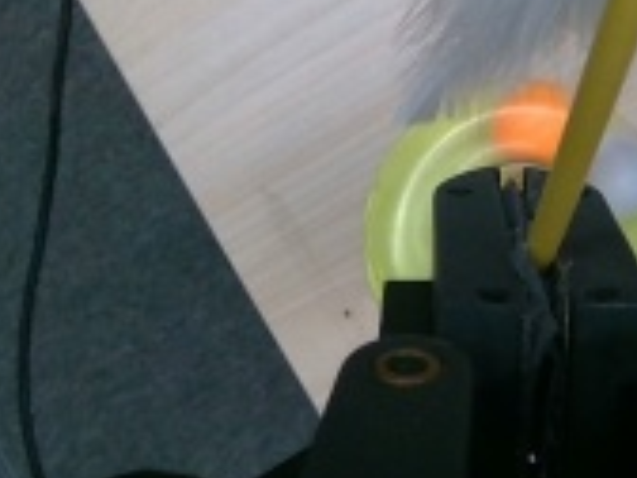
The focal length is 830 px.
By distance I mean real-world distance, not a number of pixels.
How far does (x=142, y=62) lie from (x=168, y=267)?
0.730m

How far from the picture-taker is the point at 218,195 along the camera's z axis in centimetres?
38.9

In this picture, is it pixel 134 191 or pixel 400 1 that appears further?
pixel 134 191

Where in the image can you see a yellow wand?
[623, 9]

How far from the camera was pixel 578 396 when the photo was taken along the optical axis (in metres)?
0.083

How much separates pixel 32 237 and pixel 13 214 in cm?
4.0

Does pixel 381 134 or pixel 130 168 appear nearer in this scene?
pixel 381 134

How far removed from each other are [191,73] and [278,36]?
1.76 inches

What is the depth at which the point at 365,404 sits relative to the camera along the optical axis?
7.0 centimetres

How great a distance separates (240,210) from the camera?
1.268 feet

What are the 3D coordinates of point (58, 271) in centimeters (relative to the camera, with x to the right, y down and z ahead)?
(-33.5, 4.1, 114.7)

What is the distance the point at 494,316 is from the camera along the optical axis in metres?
0.085

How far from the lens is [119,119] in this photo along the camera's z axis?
110.8 centimetres

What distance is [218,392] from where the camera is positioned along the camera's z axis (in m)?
1.105

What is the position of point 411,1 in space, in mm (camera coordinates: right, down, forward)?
(42, -105, 359)

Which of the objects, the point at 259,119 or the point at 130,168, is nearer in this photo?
the point at 259,119

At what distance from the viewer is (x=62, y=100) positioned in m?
1.127
